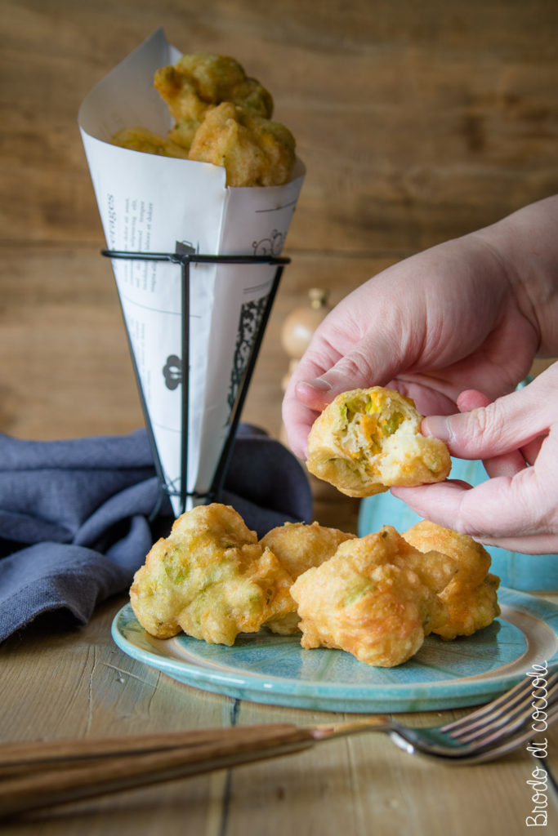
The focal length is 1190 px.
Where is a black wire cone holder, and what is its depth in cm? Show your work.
Pixel: (184, 403)
Opposite edges: (181, 511), (207, 255)
Span in pixels = sqrt((207 - 181)**2 + (511 - 255)**2) = 257 px
Actual span ~ 13.1 cm
Distance from the camera = focal length * actual span / span in pixels = 1190 * 13.1 / 257 = 60.7 cm
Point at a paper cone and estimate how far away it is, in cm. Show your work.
Pixel: (155, 286)
Opposite edges: (145, 42), (203, 500)
Span in pixels = sqrt((203 - 145)**2 + (500 - 42)**2) = 462 px
Actual span ~ 22.6 cm
Distance from the camera = focal length * actual span / span in pixels = 1190 * 22.6 / 462 = 58.2 cm
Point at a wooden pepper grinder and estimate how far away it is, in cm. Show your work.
Pixel: (301, 333)
Opposite edges: (279, 438), (316, 287)
Span in pixels = sqrt((316 - 279)**2 + (438 - 287)**2) = 155 px
Actual span ~ 9.8 cm
Distance from the camera = focal length * actual span / span in pixels = 1190 * 9.8 / 155 = 75.2 cm
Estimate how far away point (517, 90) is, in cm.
91.1
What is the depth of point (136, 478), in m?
0.672
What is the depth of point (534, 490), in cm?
45.4
